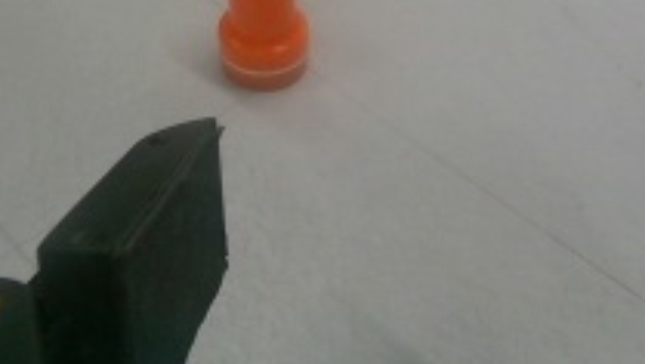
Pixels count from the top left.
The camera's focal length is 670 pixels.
In this image, the depth of the point at x=628, y=328 is roughly 15.5 cm.
The point at x=560, y=69 appears at a camera distance of 20.8 cm.
The distance from the camera to the small orange plastic stamp at x=260, y=20 is 18.1 cm.
The straight-line distance between the point at x=263, y=242 and the small orange plastic stamp at x=260, y=20 is 6.0 cm.
